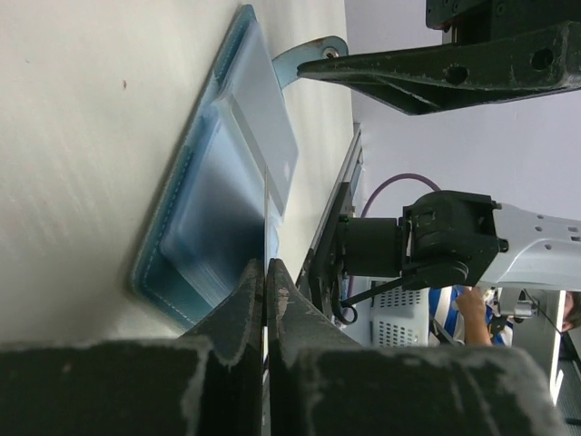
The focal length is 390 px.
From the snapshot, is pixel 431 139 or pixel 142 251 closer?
pixel 142 251

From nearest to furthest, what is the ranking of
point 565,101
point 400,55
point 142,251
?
point 142,251
point 400,55
point 565,101

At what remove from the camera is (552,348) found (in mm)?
890

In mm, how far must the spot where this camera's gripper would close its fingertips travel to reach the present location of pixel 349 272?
268

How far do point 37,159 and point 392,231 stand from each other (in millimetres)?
342

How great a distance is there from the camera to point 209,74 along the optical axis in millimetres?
168

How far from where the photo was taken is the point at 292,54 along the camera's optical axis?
0.24 m

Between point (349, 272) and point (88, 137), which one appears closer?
point (88, 137)

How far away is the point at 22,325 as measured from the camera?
8.6 cm

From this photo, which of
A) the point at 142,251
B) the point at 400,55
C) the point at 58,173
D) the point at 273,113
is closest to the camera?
the point at 58,173

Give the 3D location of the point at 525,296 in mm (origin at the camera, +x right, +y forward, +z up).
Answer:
(540, 924, -181)

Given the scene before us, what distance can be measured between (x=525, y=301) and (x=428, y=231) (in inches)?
28.18

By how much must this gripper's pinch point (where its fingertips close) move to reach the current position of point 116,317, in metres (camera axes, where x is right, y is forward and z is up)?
(-0.043, -0.034, -0.011)

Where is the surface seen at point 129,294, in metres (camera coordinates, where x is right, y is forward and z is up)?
(-0.051, 0.120, -0.024)

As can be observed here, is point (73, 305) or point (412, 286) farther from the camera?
point (412, 286)

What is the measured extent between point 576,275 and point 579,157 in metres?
0.33

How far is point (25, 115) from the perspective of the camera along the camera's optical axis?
8.6 centimetres

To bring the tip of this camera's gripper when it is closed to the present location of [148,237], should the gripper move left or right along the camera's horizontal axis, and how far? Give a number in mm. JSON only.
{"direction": "left", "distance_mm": 36}

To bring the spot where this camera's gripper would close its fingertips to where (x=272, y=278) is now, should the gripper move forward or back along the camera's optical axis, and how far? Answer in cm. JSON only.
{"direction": "back", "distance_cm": 3.0}

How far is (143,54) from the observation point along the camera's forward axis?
126 millimetres

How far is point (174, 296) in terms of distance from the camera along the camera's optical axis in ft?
0.43

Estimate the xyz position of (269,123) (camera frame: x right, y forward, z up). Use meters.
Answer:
(-0.012, 0.212, 0.051)

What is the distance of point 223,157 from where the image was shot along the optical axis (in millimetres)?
161

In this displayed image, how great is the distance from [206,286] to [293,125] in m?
0.17

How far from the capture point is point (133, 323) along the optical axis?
122 mm

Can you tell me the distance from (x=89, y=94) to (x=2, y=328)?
0.206 feet

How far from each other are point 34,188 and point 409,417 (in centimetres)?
9.3
